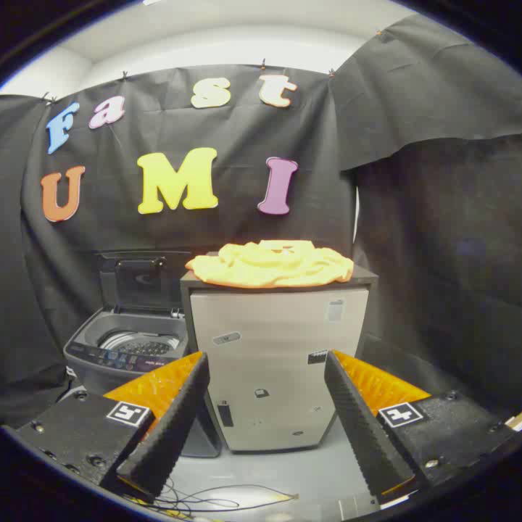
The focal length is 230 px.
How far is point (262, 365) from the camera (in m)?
0.445
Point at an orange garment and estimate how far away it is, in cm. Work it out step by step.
Position in the image: (273, 263)
Edge pixels: (185, 267), (351, 261)
Apparent size = √((351 - 185)² + (267 - 261)²) = 166 px
True size ≈ 32.9 cm
Distance from the camera = focal length × true size / apparent size = 230 × 32.9 / 166 = 45.6 cm
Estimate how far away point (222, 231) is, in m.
0.982
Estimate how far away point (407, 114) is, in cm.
43.6
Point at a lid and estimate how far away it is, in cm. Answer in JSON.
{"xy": [141, 274], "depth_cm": 66.1}
